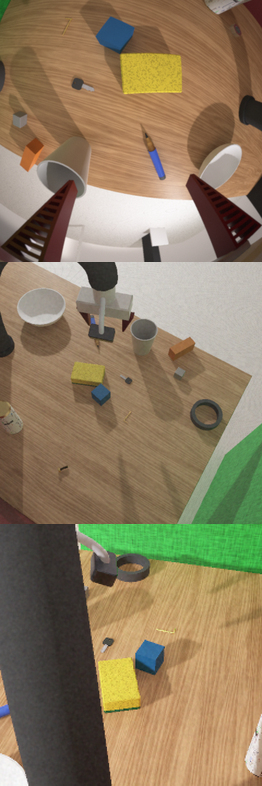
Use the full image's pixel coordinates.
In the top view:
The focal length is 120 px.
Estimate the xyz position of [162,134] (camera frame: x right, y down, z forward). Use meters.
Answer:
(0.069, 0.007, 0.253)

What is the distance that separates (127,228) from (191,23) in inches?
113.04

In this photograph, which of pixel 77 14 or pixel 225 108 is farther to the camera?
pixel 225 108

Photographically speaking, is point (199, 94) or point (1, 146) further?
point (1, 146)

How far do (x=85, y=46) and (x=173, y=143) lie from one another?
0.896 ft

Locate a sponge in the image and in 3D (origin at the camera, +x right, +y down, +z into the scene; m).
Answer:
(151, 72), at (0.033, -0.091, 0.172)

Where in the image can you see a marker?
(155, 159)

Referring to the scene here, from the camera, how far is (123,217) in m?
1.684

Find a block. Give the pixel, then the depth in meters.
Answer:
(115, 34), 0.136 meters

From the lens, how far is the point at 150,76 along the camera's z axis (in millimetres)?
174

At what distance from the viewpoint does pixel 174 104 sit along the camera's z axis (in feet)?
0.750

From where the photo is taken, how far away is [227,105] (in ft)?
0.779

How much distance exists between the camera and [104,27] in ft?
0.422

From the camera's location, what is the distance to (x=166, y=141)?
10.30 inches

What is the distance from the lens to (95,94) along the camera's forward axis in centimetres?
21.0

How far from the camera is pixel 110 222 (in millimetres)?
1765

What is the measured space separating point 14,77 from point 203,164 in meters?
0.515

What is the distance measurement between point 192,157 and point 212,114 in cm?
12.4

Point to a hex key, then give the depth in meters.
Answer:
(67, 25), 0.144 meters

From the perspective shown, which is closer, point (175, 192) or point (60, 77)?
point (60, 77)

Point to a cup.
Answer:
[71, 159]

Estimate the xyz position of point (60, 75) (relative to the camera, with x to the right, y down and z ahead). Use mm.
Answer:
(-134, -109, 187)
